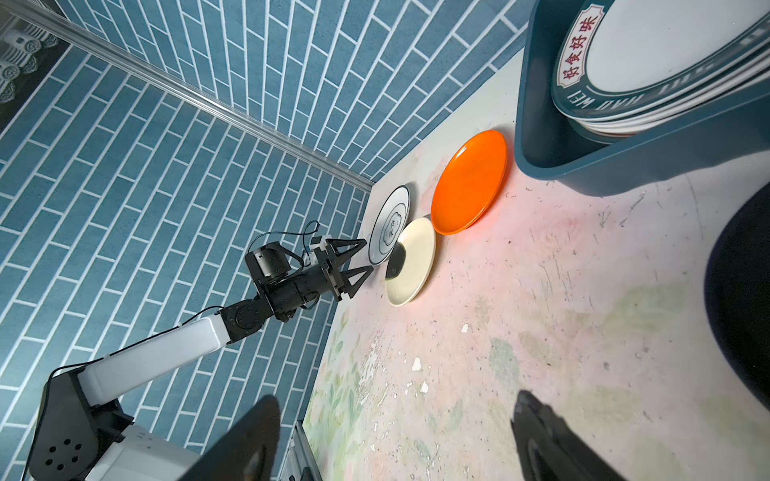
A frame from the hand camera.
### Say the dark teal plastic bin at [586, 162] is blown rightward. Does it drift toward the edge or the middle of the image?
the edge

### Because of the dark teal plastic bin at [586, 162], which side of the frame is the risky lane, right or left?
right

